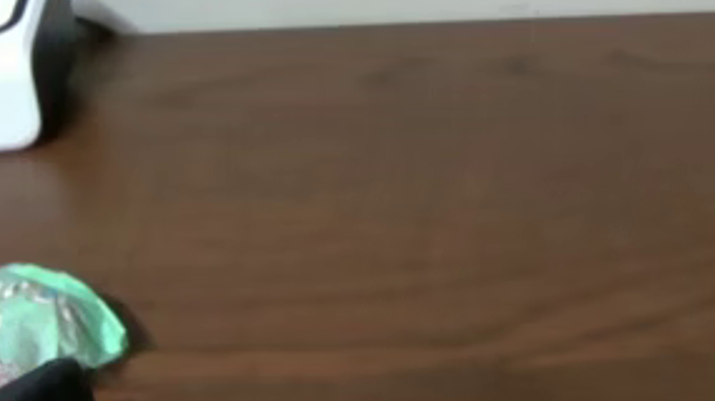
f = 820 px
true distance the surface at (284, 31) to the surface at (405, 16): 8.9 cm
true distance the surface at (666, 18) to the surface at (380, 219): 31.8 cm
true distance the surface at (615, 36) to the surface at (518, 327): 30.6 cm
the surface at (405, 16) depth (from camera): 59.6 cm
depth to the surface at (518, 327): 34.1 cm
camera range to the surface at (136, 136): 49.6 cm
